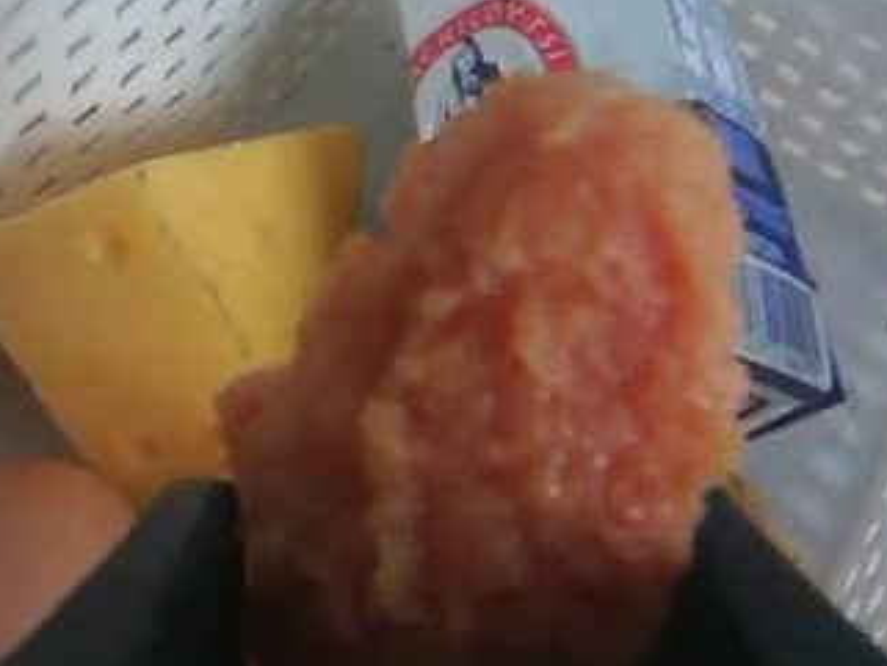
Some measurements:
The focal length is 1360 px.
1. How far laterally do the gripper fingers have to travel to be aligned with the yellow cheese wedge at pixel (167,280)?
left: 3.5 centimetres
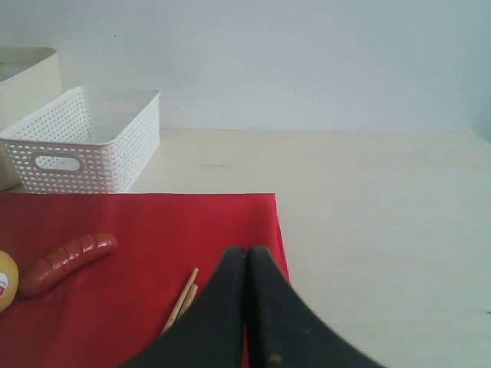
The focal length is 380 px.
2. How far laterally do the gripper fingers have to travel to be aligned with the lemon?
left: 20.2 centimetres
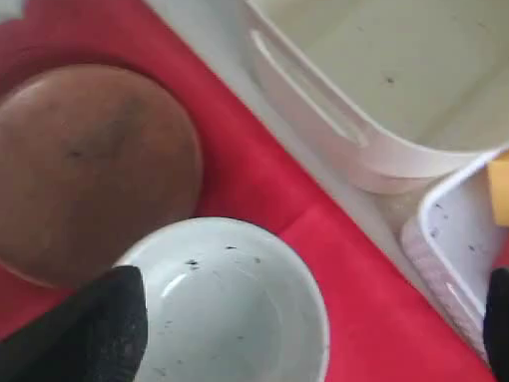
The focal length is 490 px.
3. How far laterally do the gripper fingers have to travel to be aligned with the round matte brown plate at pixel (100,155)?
left: 14.2 centimetres
